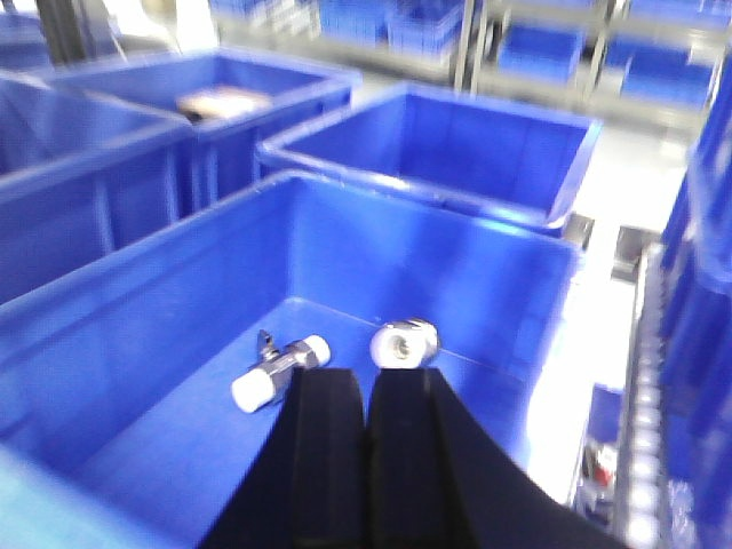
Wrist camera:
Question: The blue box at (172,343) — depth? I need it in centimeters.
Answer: It's about 49.6 cm away.

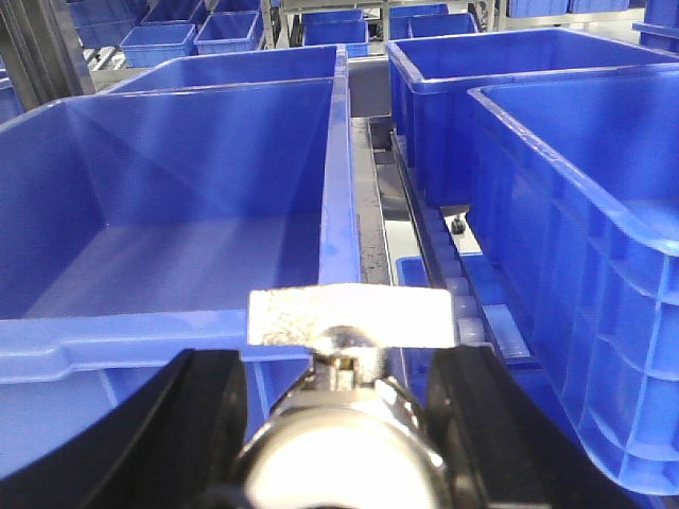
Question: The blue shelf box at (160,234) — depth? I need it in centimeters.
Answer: It's about 64.2 cm away.

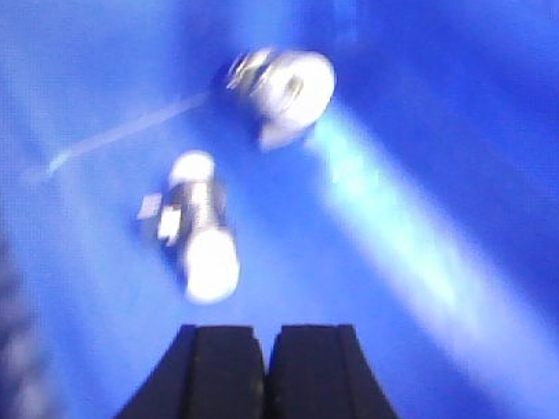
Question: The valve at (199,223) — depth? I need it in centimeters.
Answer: It's about 43.7 cm away.

